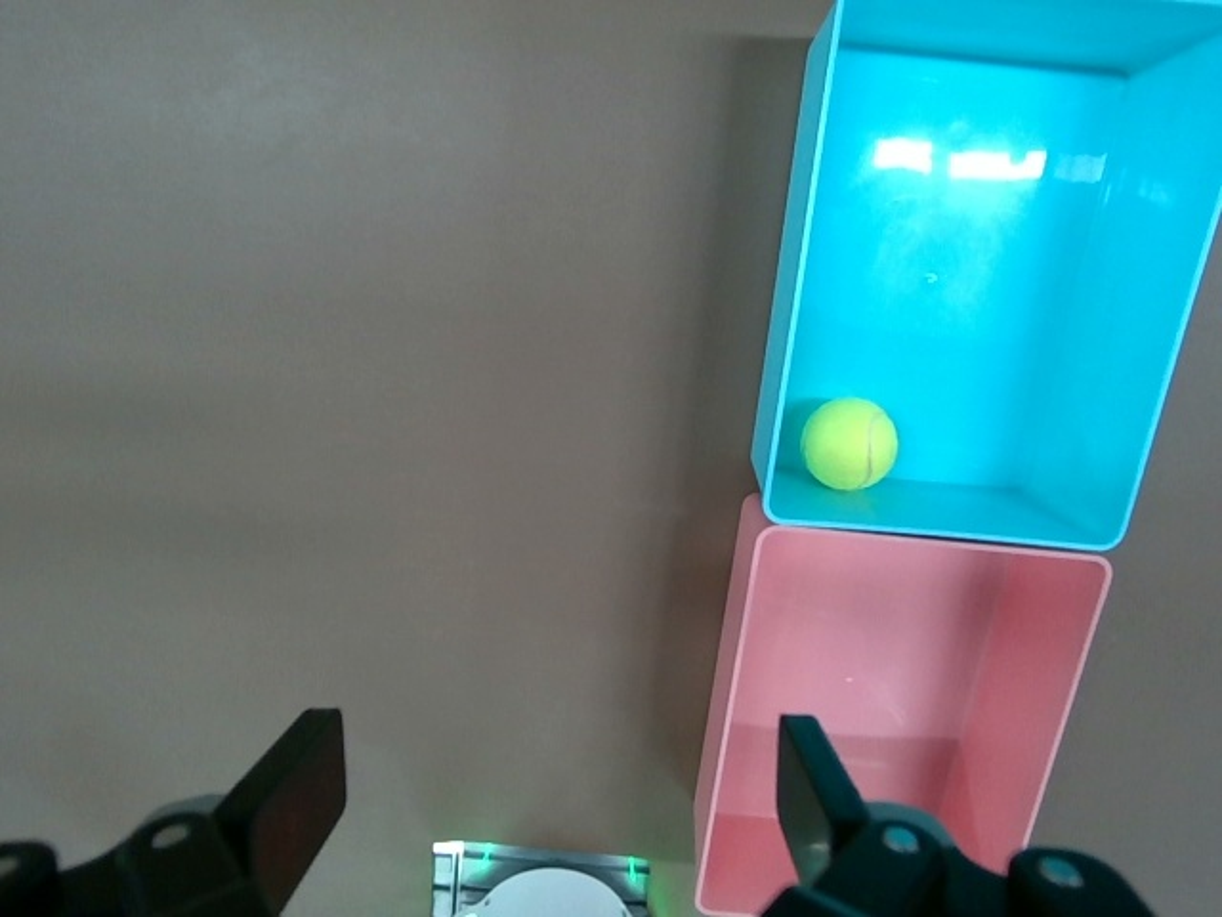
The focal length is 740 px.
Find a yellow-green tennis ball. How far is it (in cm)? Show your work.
Location: (850, 444)
Opposite edges: (800, 444), (896, 444)
Apparent size = 896 − 800 = 96 px
Actual size ≈ 6.4 cm
Depth = focal length × actual size ÷ apparent size = 740 × 6.4 ÷ 96 = 49.3 cm
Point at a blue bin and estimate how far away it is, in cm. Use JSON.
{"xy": [1007, 180], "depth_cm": 50.8}
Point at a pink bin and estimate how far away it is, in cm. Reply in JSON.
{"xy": [936, 654], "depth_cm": 60.5}
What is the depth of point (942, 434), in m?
0.557
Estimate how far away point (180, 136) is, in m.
0.501
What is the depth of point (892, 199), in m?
0.512
